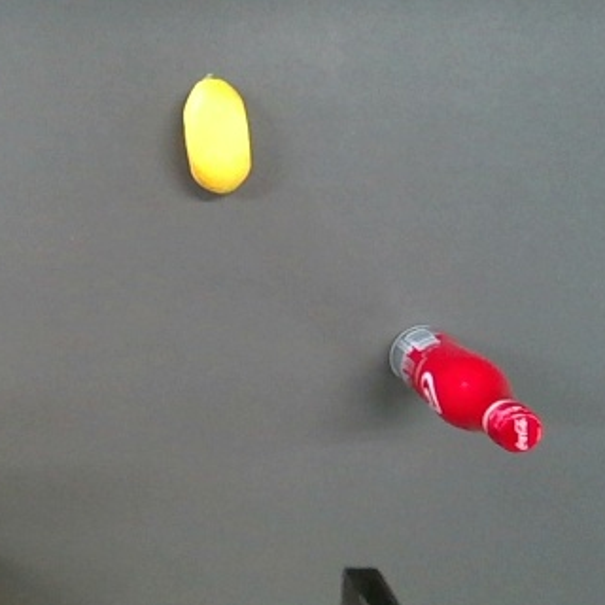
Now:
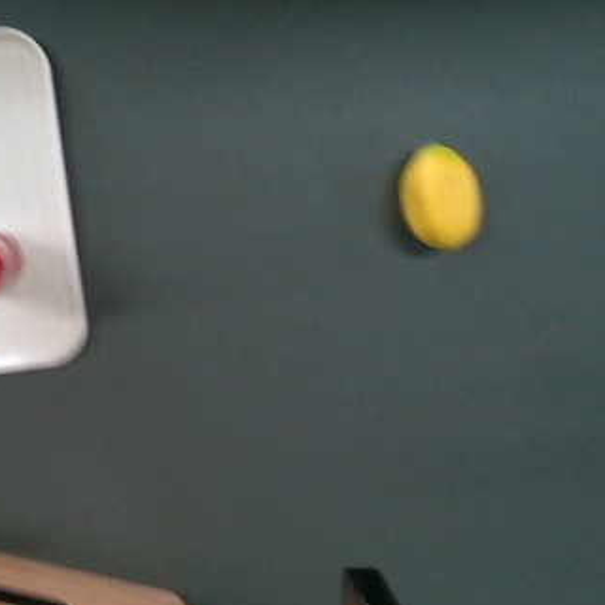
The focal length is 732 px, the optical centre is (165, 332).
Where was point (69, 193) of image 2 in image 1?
out of view
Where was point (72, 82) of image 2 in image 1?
out of view
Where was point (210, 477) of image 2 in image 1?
out of view
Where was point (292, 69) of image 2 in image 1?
out of view
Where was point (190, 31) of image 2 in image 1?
out of view
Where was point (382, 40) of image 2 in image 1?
out of view
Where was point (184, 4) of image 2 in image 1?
out of view
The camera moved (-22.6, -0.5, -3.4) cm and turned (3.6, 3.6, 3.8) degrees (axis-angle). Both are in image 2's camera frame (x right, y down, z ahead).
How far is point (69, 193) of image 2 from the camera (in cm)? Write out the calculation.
Match in image 1: out of view, so can't triangulate
Estimated depth ~ 58.6 cm
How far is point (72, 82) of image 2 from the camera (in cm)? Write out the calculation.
Match in image 1: out of view, so can't triangulate
Estimated depth ~ 57.3 cm
